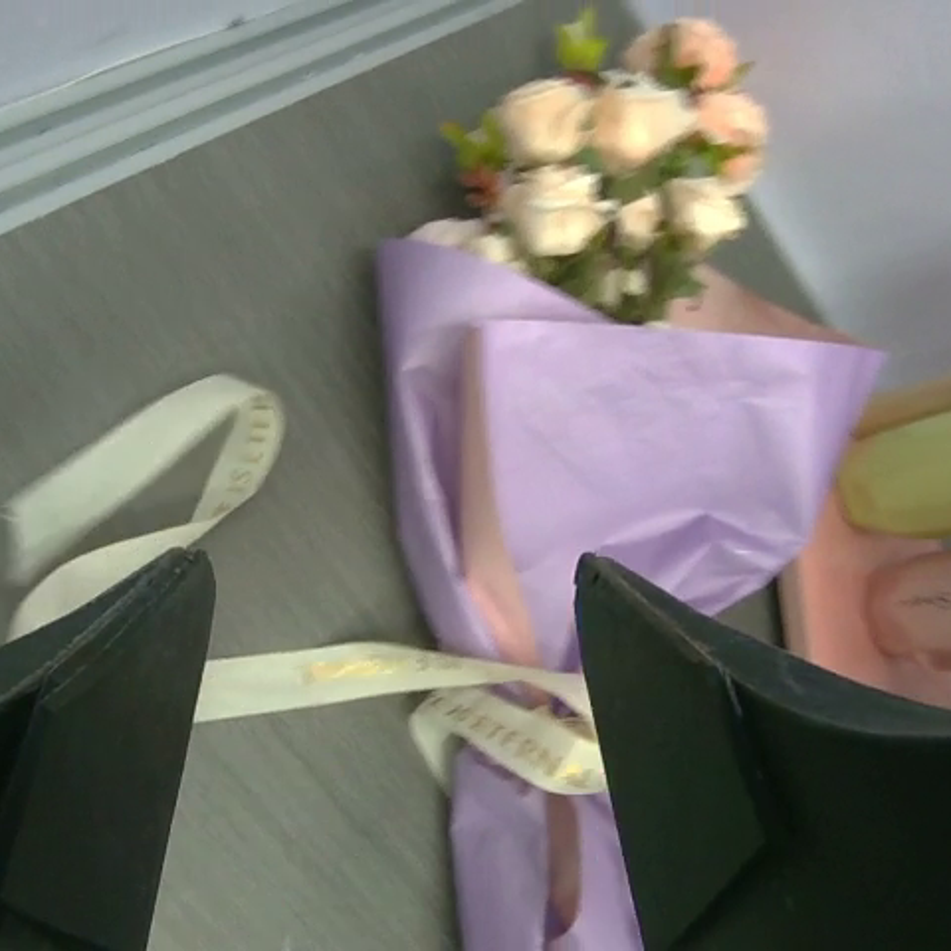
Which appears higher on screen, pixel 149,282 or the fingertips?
pixel 149,282

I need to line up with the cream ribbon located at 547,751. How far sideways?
60 millimetres right

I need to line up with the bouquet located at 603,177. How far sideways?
99 millimetres right

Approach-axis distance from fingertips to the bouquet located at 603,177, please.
271 millimetres

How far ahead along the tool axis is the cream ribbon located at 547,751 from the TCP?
36 millimetres

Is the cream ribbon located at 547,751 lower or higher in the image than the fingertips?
lower

